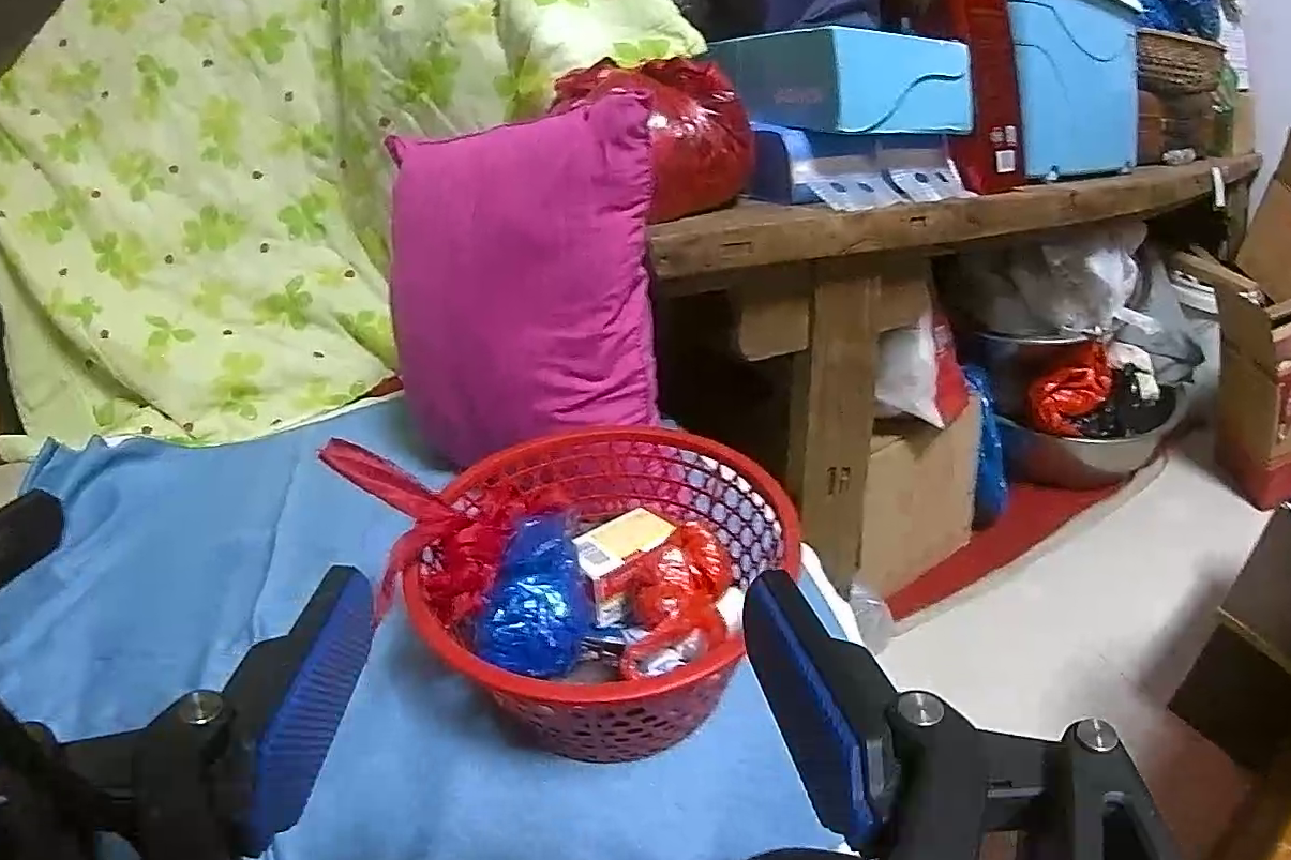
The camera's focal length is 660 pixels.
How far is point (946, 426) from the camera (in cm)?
86.3
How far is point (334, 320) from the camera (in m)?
1.135
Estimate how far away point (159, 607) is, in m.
0.592
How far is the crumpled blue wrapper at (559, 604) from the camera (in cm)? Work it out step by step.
Actual size ≈ 6.5 cm
Edges: (496, 574), (595, 621)
Size in pixels = √((595 - 496)² + (621 - 574)²) = 110 px
Depth = focal length × actual size / size in pixels = 660 × 6.5 / 110 = 39.0 cm
